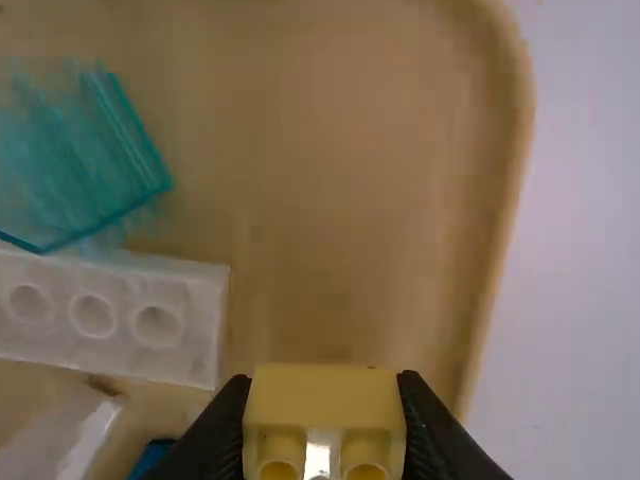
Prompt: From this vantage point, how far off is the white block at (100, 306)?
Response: 4.4 inches

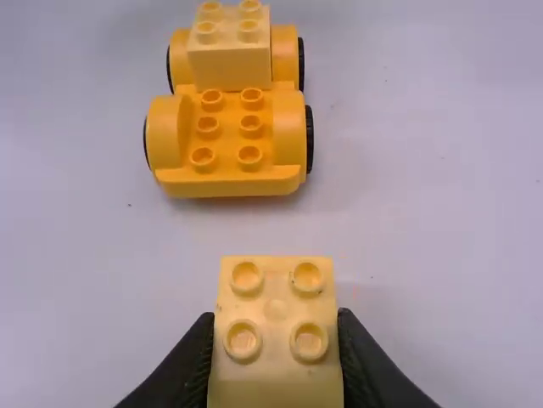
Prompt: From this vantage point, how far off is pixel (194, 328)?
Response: 3.2 inches

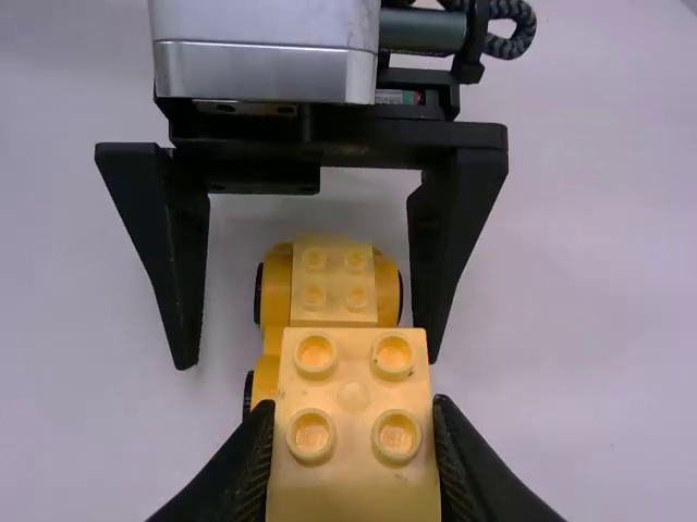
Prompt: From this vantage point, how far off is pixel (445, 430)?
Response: 3.1 inches

